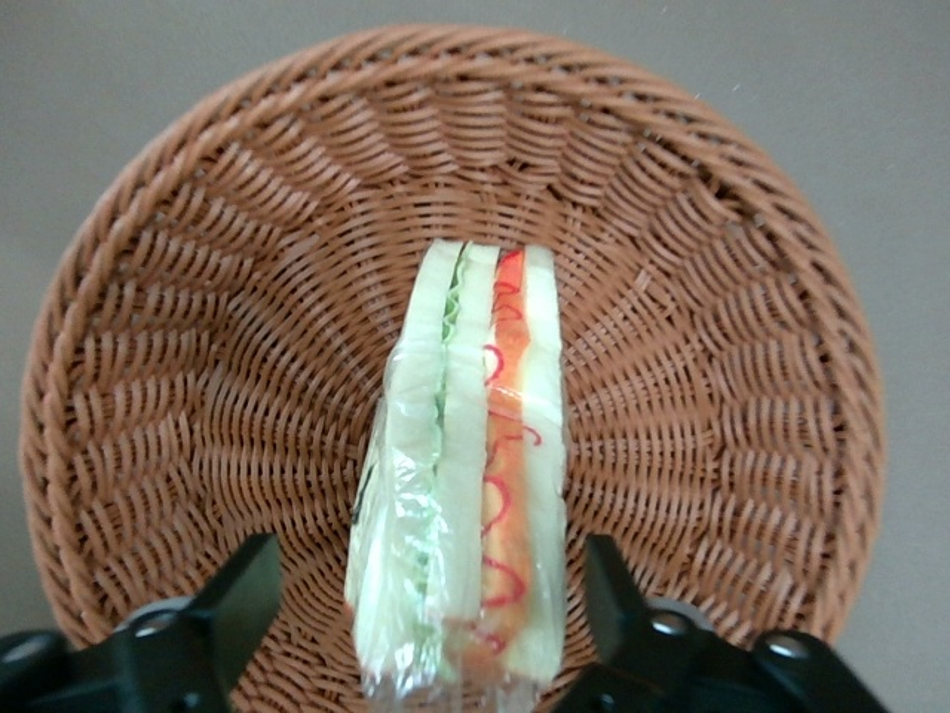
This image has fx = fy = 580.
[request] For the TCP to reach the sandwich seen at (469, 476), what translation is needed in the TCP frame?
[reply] 10 millimeters right / 26 millimeters up / 13 millimeters back
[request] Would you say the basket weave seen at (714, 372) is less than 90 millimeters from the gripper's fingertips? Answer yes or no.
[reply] no
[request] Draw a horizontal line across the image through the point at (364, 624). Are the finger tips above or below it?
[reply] above
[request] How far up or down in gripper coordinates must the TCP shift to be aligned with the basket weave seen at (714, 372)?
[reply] 37 millimeters up
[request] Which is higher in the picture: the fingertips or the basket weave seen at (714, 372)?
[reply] the basket weave seen at (714, 372)
